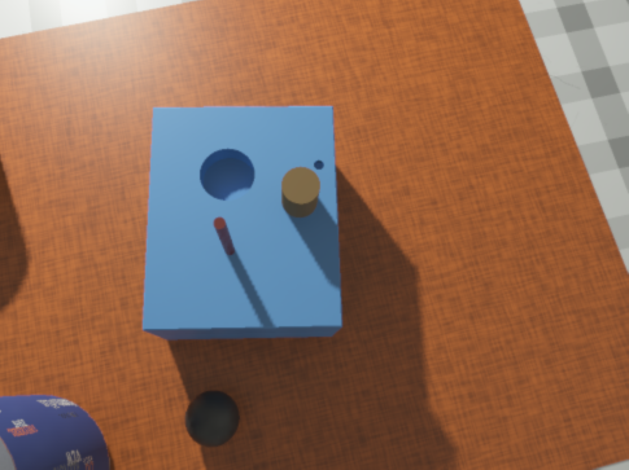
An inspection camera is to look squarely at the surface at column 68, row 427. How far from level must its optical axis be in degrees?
0
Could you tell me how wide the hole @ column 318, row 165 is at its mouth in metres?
0.005
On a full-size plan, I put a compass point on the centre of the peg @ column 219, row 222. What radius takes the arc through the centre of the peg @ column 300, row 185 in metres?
0.039
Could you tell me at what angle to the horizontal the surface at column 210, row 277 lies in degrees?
0
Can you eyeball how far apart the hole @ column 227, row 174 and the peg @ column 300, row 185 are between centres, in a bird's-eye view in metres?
0.036
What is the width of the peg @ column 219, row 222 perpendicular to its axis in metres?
0.005
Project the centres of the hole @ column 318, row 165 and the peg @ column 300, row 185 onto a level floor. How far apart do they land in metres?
0.020
